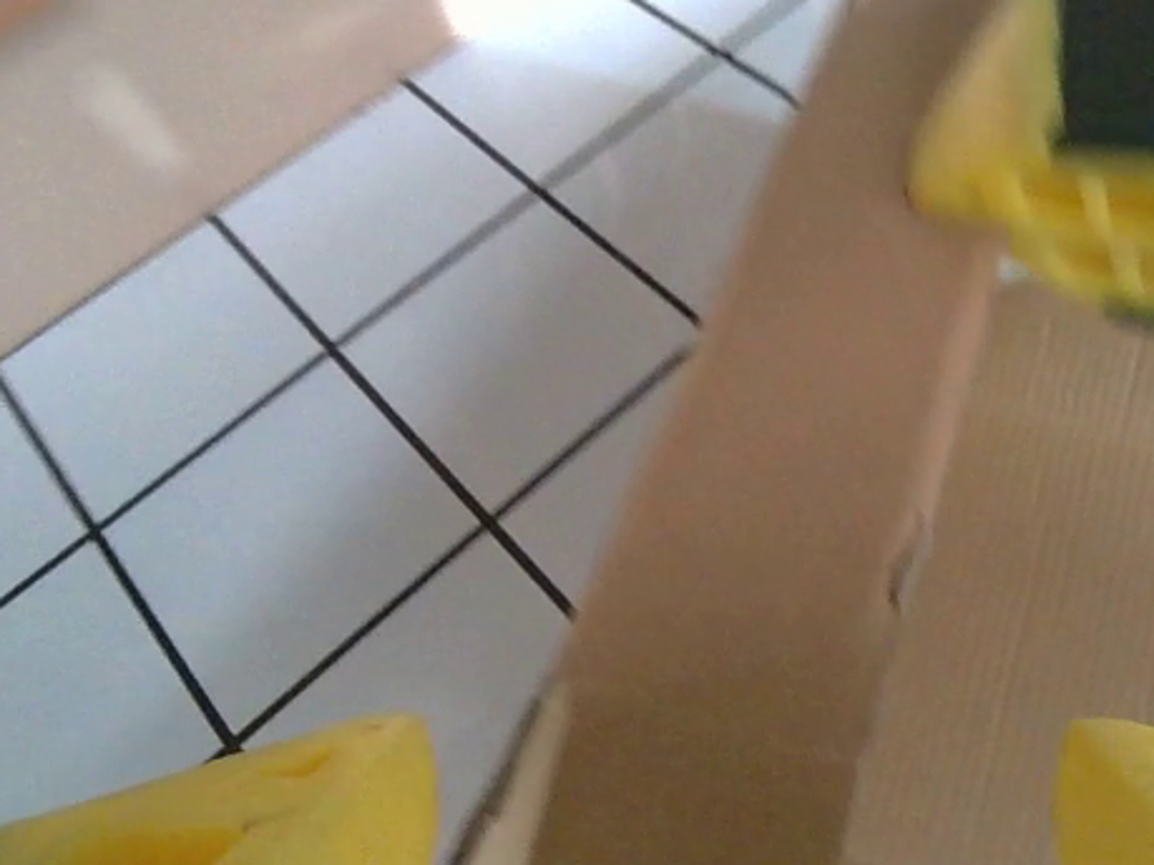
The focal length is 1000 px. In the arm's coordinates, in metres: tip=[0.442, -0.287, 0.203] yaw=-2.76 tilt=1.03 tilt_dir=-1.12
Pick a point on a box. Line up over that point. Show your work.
Box: pixel (778, 780)
Where the gripper would land: (774, 840)
Offset right in the image ≈ 0.001 m
Offset up in the image ≈ 0.007 m
Image right, in the arm's axes = (cos(yaw), sin(yaw)) = (cos(-2.76), sin(-2.76)) = (-0.928, -0.372)
Image up, in the arm's axes = (-sin(yaw), cos(yaw)) = (0.372, -0.928)
Move = offset right × image right + offset up × image up = 0.001 × (-0.928, -0.372) + 0.007 × (0.372, -0.928) = (0.002, -0.007) m
Target = tip + move = (0.442, -0.287) + (0.002, -0.007) = (0.444, -0.294) m
Distance to move = √(0.002² + (-0.007)²) = 0.007 m
Lined up before the move (within 0.02 m)? 0.007 < 0.02, so yes
